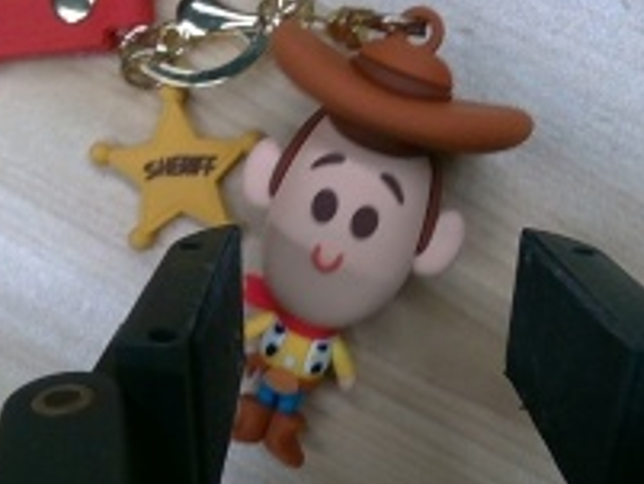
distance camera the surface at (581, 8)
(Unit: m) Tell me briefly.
0.123 m, roughly.
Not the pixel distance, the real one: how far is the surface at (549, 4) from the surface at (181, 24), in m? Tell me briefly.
Around 0.065 m.
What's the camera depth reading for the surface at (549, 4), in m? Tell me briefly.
That's 0.123 m.
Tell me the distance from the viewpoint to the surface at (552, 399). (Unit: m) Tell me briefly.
The surface at (552, 399) sits about 0.088 m away.
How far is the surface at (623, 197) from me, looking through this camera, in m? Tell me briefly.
Depth: 0.123 m.
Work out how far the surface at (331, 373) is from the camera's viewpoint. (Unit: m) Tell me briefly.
I'd say 0.125 m.
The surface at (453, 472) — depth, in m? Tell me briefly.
Around 0.126 m.
